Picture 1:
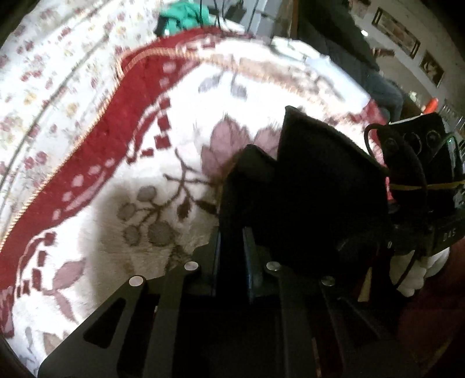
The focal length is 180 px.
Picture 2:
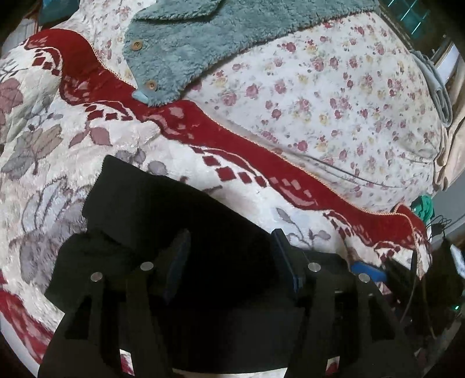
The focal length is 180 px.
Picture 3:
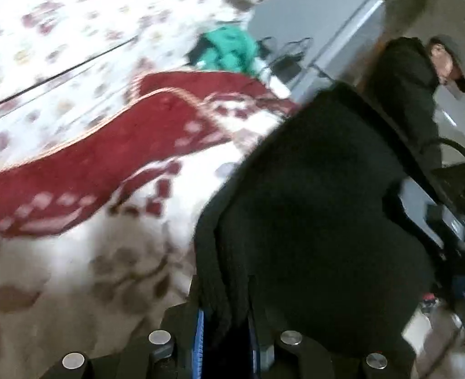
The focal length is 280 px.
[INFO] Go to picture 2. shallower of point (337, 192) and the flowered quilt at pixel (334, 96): the flowered quilt at pixel (334, 96)
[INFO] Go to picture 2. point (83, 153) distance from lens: 17.0 cm
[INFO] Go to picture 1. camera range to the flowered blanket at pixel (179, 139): 23.2 cm
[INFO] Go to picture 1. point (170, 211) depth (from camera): 17.8 cm
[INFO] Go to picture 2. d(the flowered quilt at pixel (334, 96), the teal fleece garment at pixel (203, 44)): 30.3 cm
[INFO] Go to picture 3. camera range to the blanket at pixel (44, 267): 20.3 cm
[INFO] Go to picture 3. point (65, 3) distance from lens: 28.0 cm
